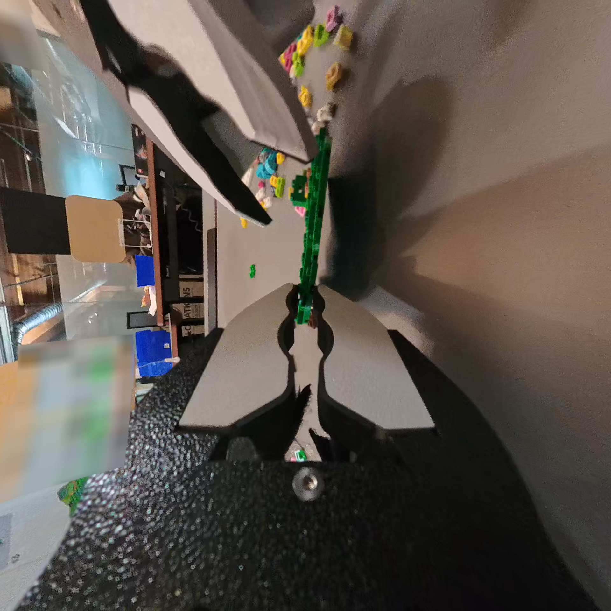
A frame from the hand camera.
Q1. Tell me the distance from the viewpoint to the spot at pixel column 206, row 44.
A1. Roughly 7.4 cm

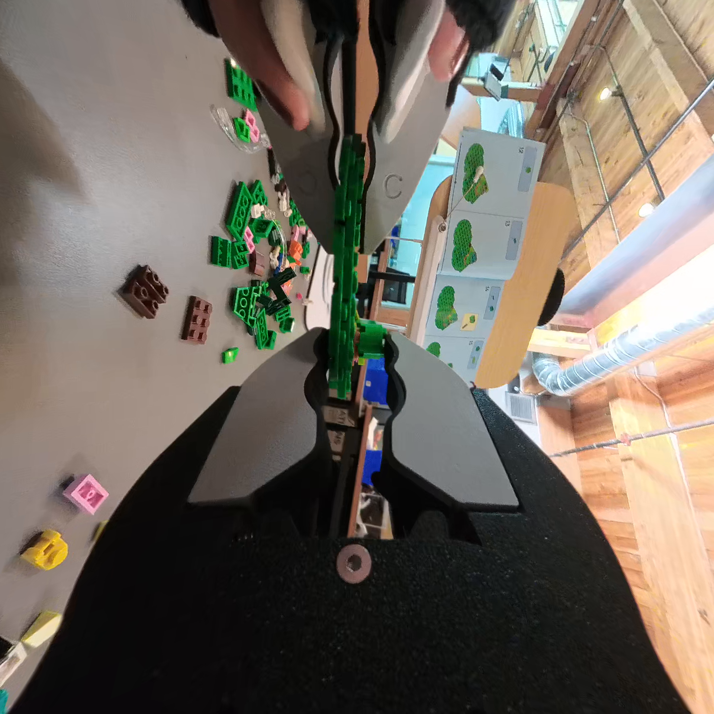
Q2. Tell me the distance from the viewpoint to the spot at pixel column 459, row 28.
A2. Roughly 7.2 cm

